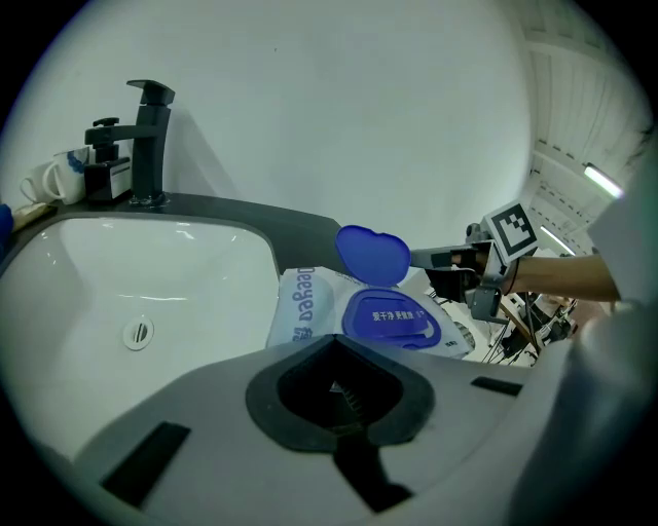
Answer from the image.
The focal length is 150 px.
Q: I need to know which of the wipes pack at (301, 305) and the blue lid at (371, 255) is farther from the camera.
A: The blue lid.
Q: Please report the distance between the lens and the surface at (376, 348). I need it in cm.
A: 8.3 cm.
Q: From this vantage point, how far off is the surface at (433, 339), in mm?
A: 131 mm.
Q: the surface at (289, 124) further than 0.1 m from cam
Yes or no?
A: Yes.
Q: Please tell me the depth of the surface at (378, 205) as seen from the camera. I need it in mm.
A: 444 mm.
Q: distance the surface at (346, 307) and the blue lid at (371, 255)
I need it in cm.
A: 9.2 cm.
